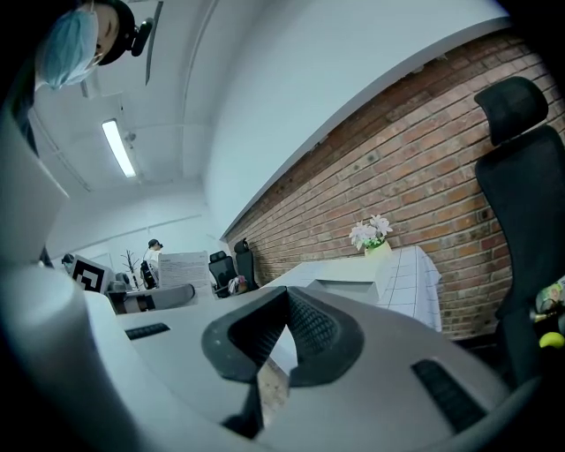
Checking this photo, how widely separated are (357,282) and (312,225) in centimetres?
57.1

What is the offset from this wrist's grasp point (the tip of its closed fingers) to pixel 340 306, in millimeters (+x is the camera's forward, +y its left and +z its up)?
(-36, -41, 3)

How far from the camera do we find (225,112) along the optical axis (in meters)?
1.268

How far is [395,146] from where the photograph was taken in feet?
1.428

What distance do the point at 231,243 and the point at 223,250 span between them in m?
0.501

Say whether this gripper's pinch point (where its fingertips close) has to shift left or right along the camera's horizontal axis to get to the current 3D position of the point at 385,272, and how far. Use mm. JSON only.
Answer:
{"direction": "right", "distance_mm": 326}

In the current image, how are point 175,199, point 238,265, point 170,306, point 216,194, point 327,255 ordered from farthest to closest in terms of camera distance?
point 175,199
point 216,194
point 238,265
point 327,255
point 170,306

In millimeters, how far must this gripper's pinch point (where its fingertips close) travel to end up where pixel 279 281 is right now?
796

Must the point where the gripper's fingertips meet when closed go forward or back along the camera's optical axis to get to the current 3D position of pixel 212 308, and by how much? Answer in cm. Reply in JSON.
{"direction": "back", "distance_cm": 4.2}

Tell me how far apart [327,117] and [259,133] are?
0.590 m

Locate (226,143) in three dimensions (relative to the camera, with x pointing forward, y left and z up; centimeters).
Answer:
(139.4, 70.2, 96.4)

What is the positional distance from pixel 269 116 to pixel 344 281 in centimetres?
102.4

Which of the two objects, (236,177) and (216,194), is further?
(216,194)

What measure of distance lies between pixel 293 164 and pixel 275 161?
13.9 centimetres

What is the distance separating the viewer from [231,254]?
2919 millimetres

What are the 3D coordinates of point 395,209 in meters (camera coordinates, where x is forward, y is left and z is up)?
(0.508, -0.503, 0.064)

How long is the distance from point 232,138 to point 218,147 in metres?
0.569

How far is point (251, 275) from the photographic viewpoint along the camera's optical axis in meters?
1.489

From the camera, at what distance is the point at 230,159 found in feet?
4.504

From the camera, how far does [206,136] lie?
2.023 metres

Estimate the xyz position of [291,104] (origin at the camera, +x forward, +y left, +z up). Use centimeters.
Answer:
(60.8, -3.9, 67.2)

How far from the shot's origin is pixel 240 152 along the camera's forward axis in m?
1.166

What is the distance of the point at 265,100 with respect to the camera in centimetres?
74.3

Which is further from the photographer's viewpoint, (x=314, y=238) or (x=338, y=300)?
(x=314, y=238)

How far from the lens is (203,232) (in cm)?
284.5

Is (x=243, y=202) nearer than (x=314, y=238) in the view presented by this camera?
No

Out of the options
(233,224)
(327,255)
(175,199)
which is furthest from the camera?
(175,199)
